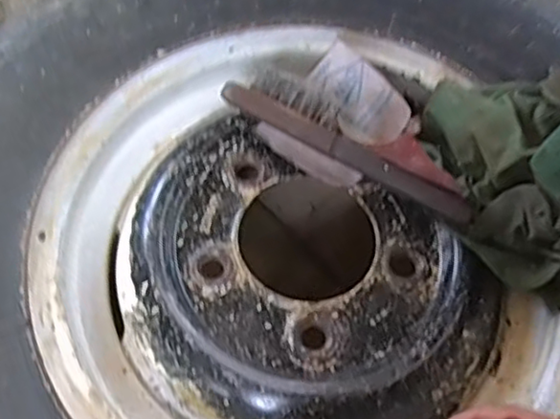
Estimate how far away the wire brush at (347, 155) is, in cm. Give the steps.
Opposite edges: (223, 85), (470, 221)
Physical size across the line of sight: about 23.9 cm
Size in pixels = sqrt((470 - 223)^2 + (221 - 85)^2) = 282 px
Focal length: about 650 px
Distance = focal length * physical size / size in pixels = 650 * 23.9 / 282 = 55.1 cm
